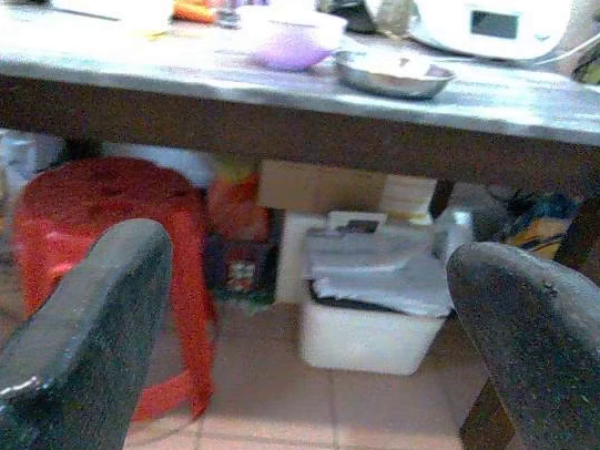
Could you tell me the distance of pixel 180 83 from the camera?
47.7cm

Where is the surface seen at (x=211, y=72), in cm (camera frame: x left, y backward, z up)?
(10.3, -51.9, 17.7)

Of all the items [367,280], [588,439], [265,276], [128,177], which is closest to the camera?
[588,439]

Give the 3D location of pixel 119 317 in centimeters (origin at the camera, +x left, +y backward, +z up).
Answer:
(2.8, -7.0, -1.5)

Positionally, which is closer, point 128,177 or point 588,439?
point 588,439

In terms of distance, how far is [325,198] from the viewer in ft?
3.59

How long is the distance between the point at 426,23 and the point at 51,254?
0.75 meters

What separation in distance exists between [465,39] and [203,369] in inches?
31.48

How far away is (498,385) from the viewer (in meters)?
0.09

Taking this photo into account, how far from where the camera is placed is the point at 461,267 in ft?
0.33

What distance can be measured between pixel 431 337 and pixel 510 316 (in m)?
0.99

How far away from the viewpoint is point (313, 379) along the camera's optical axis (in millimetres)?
1048

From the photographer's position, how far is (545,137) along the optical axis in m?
0.52

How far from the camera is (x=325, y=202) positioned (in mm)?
1100

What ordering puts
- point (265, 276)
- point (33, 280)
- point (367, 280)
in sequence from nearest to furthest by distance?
1. point (33, 280)
2. point (367, 280)
3. point (265, 276)

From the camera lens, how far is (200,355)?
33.38 inches

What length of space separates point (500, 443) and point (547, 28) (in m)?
0.81

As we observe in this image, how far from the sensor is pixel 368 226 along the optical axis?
108.0cm

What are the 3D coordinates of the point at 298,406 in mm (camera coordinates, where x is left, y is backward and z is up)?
(3, -982, -395)

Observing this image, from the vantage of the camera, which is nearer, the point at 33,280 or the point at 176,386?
the point at 33,280

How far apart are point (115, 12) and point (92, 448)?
83.0 centimetres

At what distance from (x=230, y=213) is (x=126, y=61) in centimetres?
62.6

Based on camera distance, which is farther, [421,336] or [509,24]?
[421,336]
